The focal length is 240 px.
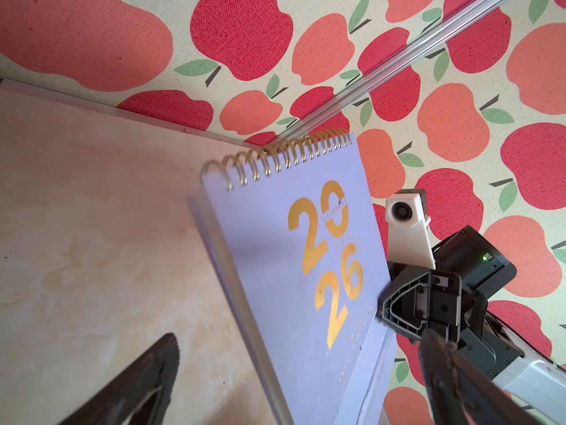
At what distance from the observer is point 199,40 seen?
33.9cm

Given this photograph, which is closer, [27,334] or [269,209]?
[269,209]

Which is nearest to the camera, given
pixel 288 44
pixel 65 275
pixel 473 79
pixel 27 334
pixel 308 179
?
pixel 308 179

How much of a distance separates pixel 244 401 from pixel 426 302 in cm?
27.6

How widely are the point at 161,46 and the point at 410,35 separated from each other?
0.561 metres

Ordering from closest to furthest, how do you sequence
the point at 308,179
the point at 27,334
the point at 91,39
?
the point at 308,179 < the point at 27,334 < the point at 91,39

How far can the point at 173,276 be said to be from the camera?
0.316 m

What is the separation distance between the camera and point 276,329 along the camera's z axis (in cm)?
9.8

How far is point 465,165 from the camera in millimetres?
571

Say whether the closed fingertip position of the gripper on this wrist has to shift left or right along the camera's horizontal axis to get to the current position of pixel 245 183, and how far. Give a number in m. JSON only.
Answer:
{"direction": "left", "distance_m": 0.020}

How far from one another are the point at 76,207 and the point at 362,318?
0.289m

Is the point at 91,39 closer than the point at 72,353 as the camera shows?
No

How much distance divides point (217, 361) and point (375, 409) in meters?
0.229

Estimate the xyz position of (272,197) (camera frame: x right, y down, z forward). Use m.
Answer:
(-0.004, -0.006, 0.103)

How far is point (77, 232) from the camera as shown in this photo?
0.246 meters

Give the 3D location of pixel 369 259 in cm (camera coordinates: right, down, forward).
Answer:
(6.7, 3.4, 17.9)

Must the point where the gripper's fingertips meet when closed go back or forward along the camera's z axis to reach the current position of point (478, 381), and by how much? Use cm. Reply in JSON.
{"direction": "back", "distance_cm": 3.1}

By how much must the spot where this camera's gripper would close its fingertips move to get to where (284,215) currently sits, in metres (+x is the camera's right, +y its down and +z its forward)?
(-0.004, -0.048, 0.012)

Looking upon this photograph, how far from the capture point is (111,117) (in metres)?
0.334

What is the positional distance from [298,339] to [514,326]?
0.753m

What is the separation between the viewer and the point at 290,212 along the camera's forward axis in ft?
0.366

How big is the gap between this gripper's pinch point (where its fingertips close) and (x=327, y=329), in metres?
0.037

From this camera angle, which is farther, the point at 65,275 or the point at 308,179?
the point at 65,275

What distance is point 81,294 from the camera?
231 millimetres

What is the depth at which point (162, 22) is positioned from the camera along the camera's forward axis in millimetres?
295

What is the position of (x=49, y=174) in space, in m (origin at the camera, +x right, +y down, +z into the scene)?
(-0.229, -0.036, 0.245)

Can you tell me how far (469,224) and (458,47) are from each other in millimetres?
411
